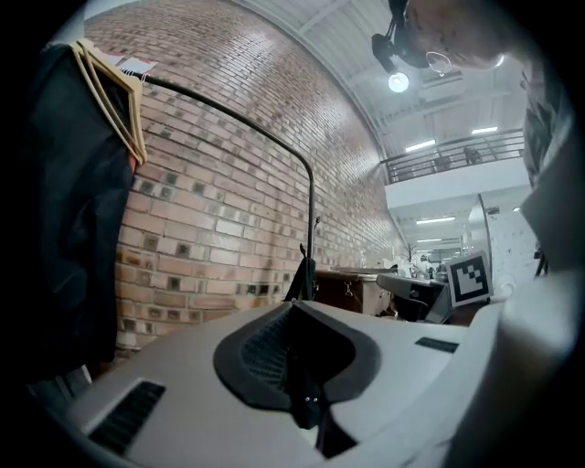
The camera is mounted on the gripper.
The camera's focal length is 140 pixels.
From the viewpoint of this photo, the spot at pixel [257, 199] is 655 mm away.
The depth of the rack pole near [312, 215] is 562 mm.
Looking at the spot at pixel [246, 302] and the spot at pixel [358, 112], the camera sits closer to the spot at pixel [246, 302].
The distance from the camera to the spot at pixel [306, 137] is 1007 mm.
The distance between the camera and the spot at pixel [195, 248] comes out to 449 mm.
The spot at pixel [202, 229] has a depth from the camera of 474 mm.
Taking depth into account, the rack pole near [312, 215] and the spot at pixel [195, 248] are 475 mm apart.
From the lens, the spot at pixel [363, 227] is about 1647 mm away.
